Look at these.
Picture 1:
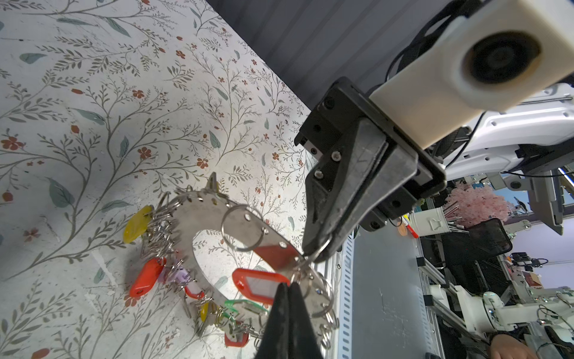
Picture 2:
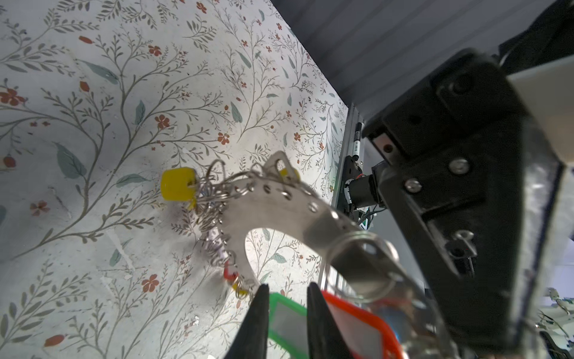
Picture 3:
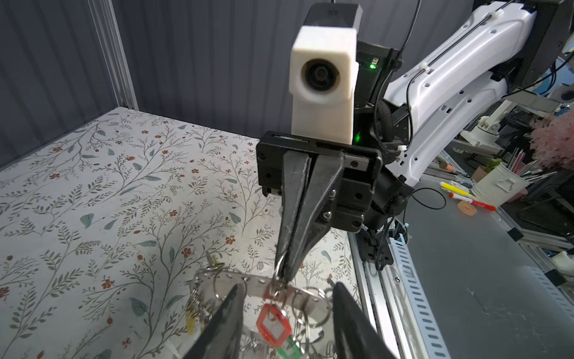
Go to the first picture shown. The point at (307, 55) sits 56.5 centimeters from the camera.
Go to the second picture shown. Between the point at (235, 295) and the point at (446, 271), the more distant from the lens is the point at (235, 295).
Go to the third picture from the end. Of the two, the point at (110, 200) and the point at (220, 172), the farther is the point at (220, 172).
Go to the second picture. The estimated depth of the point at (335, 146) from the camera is 50.0 centimeters.
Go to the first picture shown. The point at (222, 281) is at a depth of 27.2 centimeters.
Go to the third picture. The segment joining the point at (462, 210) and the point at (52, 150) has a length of 108.6 centimeters.
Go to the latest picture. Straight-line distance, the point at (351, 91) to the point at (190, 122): 72.1 centimeters.
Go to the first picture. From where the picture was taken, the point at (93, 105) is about 25.1 centimeters away.
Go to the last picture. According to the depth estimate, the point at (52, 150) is 44.8 centimeters from the camera.
